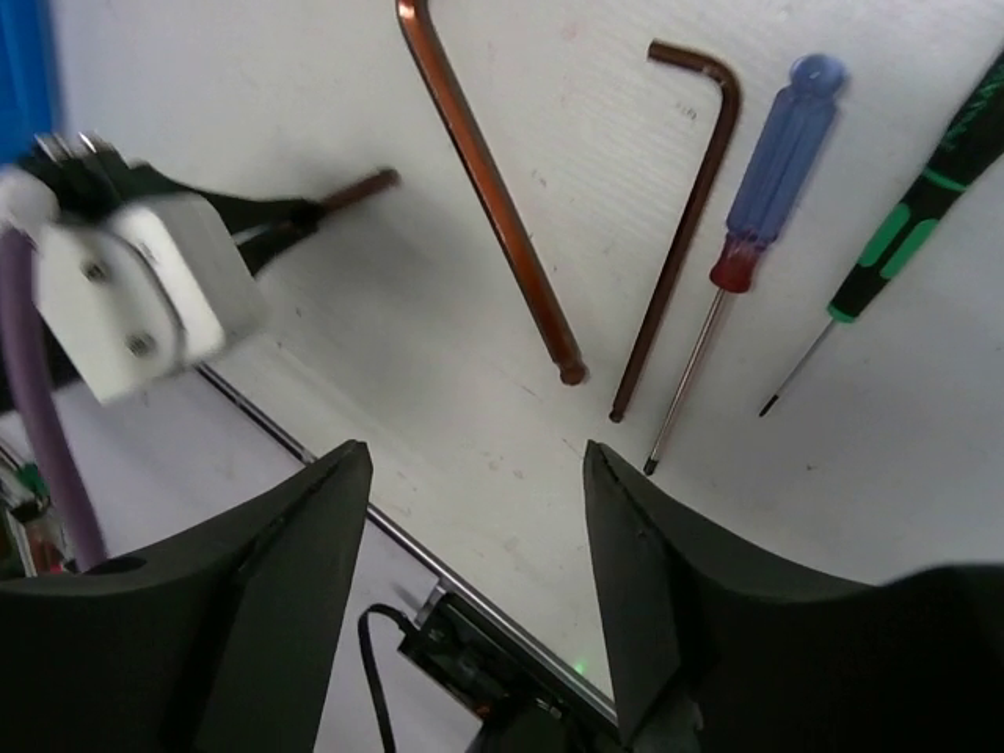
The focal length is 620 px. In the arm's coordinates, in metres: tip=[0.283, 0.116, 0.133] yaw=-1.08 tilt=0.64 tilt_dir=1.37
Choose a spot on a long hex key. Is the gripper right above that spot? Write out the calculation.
Long hex key: at (531, 273)
Where the gripper would land: (642, 299)
Gap right in the picture ≈ -0.048 m
Gap up in the picture ≈ 0.004 m
Picture right, in the arm's axes = (cos(yaw), sin(yaw)) = (cos(-1.08), sin(-1.08)) = (0.471, -0.882)
Picture up, in the arm's axes = (-sin(yaw), cos(yaw)) = (0.882, 0.471)
Move = gap right * picture right + gap up * picture up = -0.048 * (0.471, -0.882) + 0.004 * (0.882, 0.471) = (-0.019, 0.044) m
Target = tip + move = (0.283, 0.116) + (-0.019, 0.044) = (0.264, 0.160) m
Length of the move = sqrt((-0.019)^2 + 0.044^2) = 0.048 m
Lined up (within 0.02 m)? 0.048 >= 0.02, so no
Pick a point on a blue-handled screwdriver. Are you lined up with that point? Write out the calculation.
Blue-handled screwdriver: at (803, 110)
Where the gripper would land: (642, 299)
Gap right in the picture ≈ 0.045 m
Gap up in the picture ≈ 0.072 m
Picture right, in the arm's axes = (cos(yaw), sin(yaw)) = (cos(-1.08), sin(-1.08)) = (0.471, -0.882)
Picture up, in the arm's axes = (-sin(yaw), cos(yaw)) = (0.882, 0.471)
Move = gap right * picture right + gap up * picture up = 0.045 * (0.471, -0.882) + 0.072 * (0.882, 0.471) = (0.085, -0.006) m
Target = tip + move = (0.283, 0.116) + (0.085, -0.006) = (0.368, 0.110) m
Length of the move = sqrt(0.085^2 + (-0.006)^2) = 0.085 m
Lined up (within 0.02 m)? 0.085 >= 0.02, so no
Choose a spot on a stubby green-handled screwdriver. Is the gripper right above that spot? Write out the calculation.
Stubby green-handled screwdriver: at (970, 148)
Where the gripper would land: (642, 299)
Gap right in the picture ≈ 0.088 m
Gap up in the picture ≈ 0.065 m
Picture right, in the arm's axes = (cos(yaw), sin(yaw)) = (cos(-1.08), sin(-1.08)) = (0.471, -0.882)
Picture up, in the arm's axes = (-sin(yaw), cos(yaw)) = (0.882, 0.471)
Move = gap right * picture right + gap up * picture up = 0.088 * (0.471, -0.882) + 0.065 * (0.882, 0.471) = (0.099, -0.047) m
Target = tip + move = (0.283, 0.116) + (0.099, -0.047) = (0.382, 0.069) m
Length of the move = sqrt(0.099^2 + (-0.047)^2) = 0.110 m
Lined up (within 0.02 m)? 0.110 >= 0.02, so no
